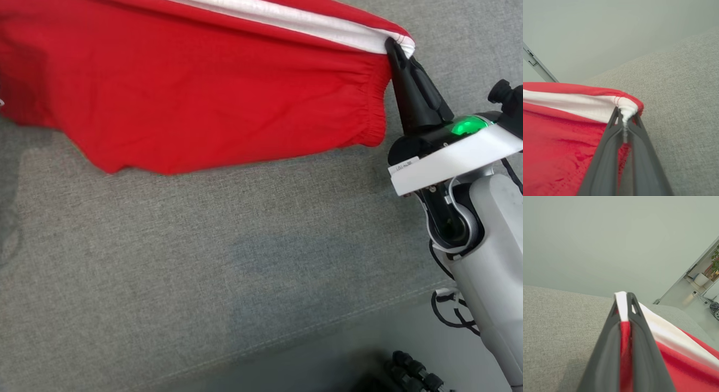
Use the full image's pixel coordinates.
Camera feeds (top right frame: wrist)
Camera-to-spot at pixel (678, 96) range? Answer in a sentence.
Seen from the camera, the spot at pixel (678, 96) lies at a depth of 15.2 cm.

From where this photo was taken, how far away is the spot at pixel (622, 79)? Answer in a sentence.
The scene depth at the spot at pixel (622, 79) is 24.3 cm.

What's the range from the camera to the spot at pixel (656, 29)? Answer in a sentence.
The spot at pixel (656, 29) lies at roughly 49.2 cm from the camera.

